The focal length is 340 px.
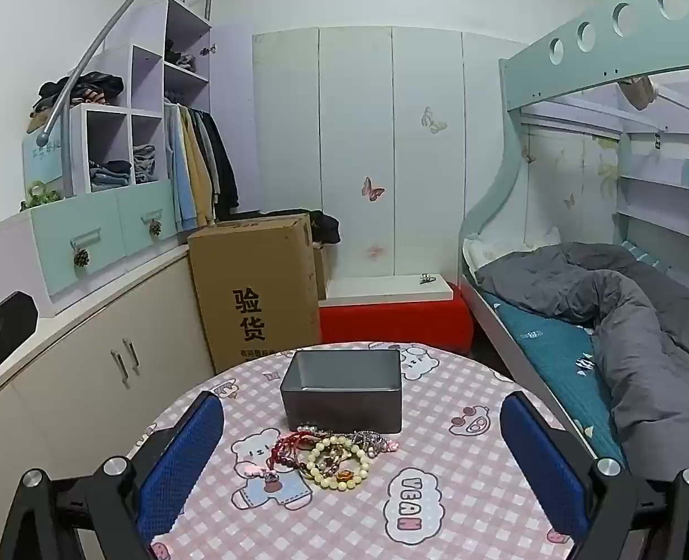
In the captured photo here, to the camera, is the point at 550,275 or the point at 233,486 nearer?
the point at 233,486

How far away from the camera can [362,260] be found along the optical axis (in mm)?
1935

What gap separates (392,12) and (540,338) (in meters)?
1.80

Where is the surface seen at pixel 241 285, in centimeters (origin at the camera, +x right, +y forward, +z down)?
(-38.4, 124.7, 1.7)

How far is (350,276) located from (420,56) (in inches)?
51.88

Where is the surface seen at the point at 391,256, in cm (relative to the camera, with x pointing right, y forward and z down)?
(26.4, 191.9, -13.4)

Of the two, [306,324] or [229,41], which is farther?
[229,41]

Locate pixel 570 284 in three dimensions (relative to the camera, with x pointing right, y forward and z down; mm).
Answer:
(911, 1181, 6)

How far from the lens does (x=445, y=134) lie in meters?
1.69

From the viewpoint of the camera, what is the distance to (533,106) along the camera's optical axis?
1.54 m

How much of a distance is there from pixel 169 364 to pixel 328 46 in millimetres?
1704

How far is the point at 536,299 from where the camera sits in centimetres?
125.5

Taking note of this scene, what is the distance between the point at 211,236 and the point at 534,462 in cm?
125.2

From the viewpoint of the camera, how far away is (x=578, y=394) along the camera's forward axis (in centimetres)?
76.0

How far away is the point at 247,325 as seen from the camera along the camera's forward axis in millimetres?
1303

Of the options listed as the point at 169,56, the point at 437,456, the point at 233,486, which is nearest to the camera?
the point at 233,486

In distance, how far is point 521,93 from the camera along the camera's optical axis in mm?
1375

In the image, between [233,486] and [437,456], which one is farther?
[437,456]

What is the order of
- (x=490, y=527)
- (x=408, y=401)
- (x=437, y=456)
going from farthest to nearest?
(x=408, y=401)
(x=437, y=456)
(x=490, y=527)

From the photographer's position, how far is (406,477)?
0.32 meters

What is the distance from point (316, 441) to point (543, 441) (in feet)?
1.12

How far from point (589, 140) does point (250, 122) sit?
6.480 ft

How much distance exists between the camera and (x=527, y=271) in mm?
1443
